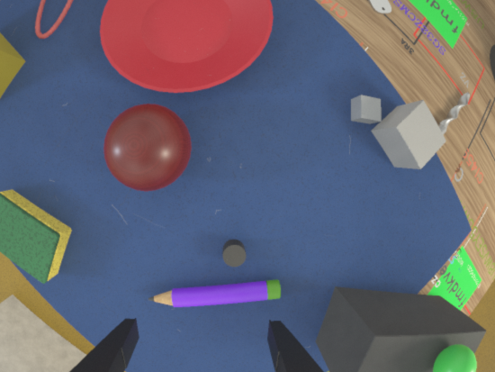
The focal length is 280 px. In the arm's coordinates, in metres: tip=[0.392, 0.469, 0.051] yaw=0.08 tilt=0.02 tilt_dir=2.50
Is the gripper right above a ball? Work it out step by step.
Ball: pixel (147, 147)
Going straight down, the gripper lands at: (209, 270)
Offset right in the image ≈ -0.036 m
Offset up in the image ≈ 0.109 m
Image right, in the arm's axes = (cos(yaw), sin(yaw)) = (cos(0.08), sin(0.08)) = (0.997, 0.080)
Image up, in the arm's axes = (-sin(yaw), cos(yaw)) = (-0.080, 0.997)
Move = offset right × image right + offset up × image up = -0.036 × (0.997, 0.080) + 0.109 × (-0.080, 0.997) = (-0.045, 0.106) m
Goal = tip + move = (0.392, 0.469) + (-0.045, 0.106) = (0.347, 0.575) m
Length of the move = √((-0.045)² + 0.106²) = 0.115 m
Lined up (within 0.02 m)? 0.115 ≥ 0.02, so no
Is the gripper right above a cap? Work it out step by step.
Cap: pixel (234, 253)
Going straight down, the gripper lands at: (209, 270)
Offset right in the image ≈ 0.023 m
Offset up in the image ≈ 0.023 m
Image right, in the arm's axes = (cos(yaw), sin(yaw)) = (cos(0.08), sin(0.08)) = (0.997, 0.080)
Image up, in the arm's axes = (-sin(yaw), cos(yaw)) = (-0.080, 0.997)
Move = offset right × image right + offset up × image up = 0.023 × (0.997, 0.080) + 0.023 × (-0.080, 0.997) = (0.021, 0.025) m
Goal = tip + move = (0.392, 0.469) + (0.021, 0.025) = (0.413, 0.494) m
Length of the move = √(0.021² + 0.025²) = 0.033 m
Lined up (within 0.02 m)? 0.033 ≥ 0.02, so no
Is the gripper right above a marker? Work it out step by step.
Marker: pixel (220, 294)
Going straight down, the gripper lands at: (209, 270)
Offset right in the image ≈ 0.012 m
Offset up in the image ≈ -0.016 m
Image right, in the arm's axes = (cos(yaw), sin(yaw)) = (cos(0.08), sin(0.08)) = (0.997, 0.080)
Image up, in the arm's axes = (-sin(yaw), cos(yaw)) = (-0.080, 0.997)
Move = offset right × image right + offset up × image up = 0.012 × (0.997, 0.080) + (-0.016) × (-0.080, 0.997) = (0.013, -0.015) m
Goal = tip + move = (0.392, 0.469) + (0.013, -0.015) = (0.405, 0.454) m
Length of the move = √(0.013² + (-0.015)²) = 0.01985 m
Lined up (within 0.02 m)? 0.01985 < 0.02, so yes
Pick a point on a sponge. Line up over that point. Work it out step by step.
Sponge: pixel (27, 235)
Going straight down, the gripper lands at: (209, 270)
Offset right in the image ≈ -0.175 m
Offset up in the image ≈ 0.038 m
Image right, in the arm's axes = (cos(yaw), sin(yaw)) = (cos(0.08), sin(0.08)) = (0.997, 0.080)
Image up, in the arm's axes = (-sin(yaw), cos(yaw)) = (-0.080, 0.997)
Move = offset right × image right + offset up × image up = -0.175 × (0.997, 0.080) + 0.038 × (-0.080, 0.997) = (-0.178, 0.024) m
Goal = tip + move = (0.392, 0.469) + (-0.178, 0.024) = (0.214, 0.493) m
Length of the move = √((-0.178)² + 0.024²) = 0.180 m
Lined up before the move (within 0.02 m)? 0.180 ≥ 0.02, so no
